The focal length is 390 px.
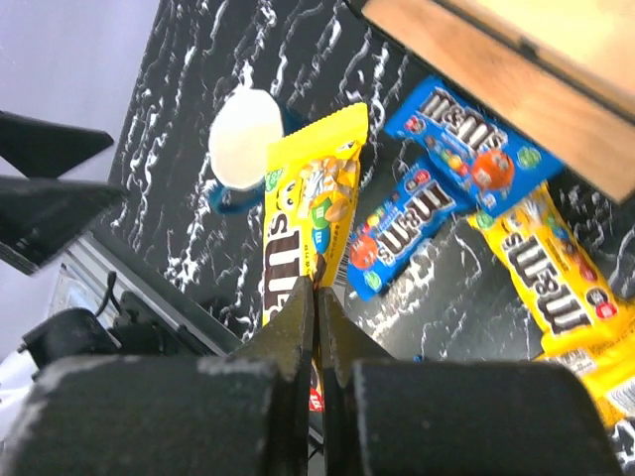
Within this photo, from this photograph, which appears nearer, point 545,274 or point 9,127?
point 545,274

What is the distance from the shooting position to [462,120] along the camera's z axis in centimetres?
31.6

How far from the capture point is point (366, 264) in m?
0.361

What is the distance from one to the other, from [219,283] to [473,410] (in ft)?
1.573

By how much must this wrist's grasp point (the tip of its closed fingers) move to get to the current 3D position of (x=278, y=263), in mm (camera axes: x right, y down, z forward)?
(-16, -11, 14)

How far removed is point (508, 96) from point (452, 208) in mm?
97

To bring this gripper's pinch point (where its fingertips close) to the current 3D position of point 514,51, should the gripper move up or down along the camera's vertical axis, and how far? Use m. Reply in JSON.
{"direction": "up", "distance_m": 0.107}

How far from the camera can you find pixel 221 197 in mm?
352

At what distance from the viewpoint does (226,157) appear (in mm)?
333

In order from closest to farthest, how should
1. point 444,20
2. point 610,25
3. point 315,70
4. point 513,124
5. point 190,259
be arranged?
1. point 610,25
2. point 513,124
3. point 444,20
4. point 315,70
5. point 190,259

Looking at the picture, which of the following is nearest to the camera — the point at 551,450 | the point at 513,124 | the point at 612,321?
the point at 551,450

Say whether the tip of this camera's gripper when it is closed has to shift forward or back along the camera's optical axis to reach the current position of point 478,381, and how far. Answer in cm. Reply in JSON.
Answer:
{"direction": "back", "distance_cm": 11.6}

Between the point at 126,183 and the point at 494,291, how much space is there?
21.81 inches

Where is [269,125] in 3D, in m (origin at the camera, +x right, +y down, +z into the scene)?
(-0.041, -0.093, 0.309)

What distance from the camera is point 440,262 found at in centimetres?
34.3

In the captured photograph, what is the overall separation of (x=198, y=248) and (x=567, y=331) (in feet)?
1.366

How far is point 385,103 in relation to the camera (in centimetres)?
37.8

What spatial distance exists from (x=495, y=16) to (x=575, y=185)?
176mm

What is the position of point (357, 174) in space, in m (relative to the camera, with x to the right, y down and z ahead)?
(0.015, -0.028, 0.157)

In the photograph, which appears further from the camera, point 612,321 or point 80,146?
point 80,146

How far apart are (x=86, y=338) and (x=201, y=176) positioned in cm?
23.7

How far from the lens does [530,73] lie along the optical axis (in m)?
0.296

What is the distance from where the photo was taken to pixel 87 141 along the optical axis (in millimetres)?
342

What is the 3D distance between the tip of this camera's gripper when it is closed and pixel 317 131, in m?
0.074

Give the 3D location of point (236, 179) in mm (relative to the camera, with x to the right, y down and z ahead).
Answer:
(-71, -52, 326)

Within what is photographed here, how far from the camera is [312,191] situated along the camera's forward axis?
0.157m

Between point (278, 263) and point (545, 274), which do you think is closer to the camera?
point (278, 263)
